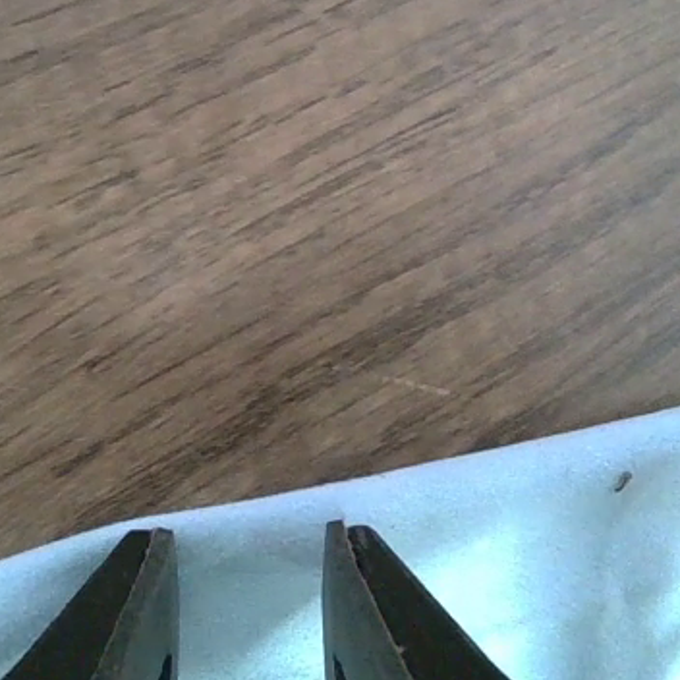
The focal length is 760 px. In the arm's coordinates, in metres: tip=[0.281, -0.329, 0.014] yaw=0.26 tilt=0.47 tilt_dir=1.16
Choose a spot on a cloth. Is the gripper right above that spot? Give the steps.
Cloth: at (601, 555)
Going straight down, the gripper lands at: (239, 554)
Error right in the image ≈ 0.059 m
Error up in the image ≈ -0.007 m
Image right, in the arm's axes = (cos(yaw), sin(yaw)) = (cos(0.26), sin(0.26)) = (0.966, 0.257)
Image up, in the arm's axes = (-sin(yaw), cos(yaw)) = (-0.257, 0.966)
Move = error right × image right + error up × image up = 0.059 × (0.966, 0.257) + (-0.007) × (-0.257, 0.966) = (0.059, 0.008) m
Target = tip + move = (0.281, -0.329) + (0.059, 0.008) = (0.340, -0.321) m
Length of the move = √(0.059² + 0.008²) = 0.060 m
Lined up (within 0.02 m)? 0.060 ≥ 0.02, so no
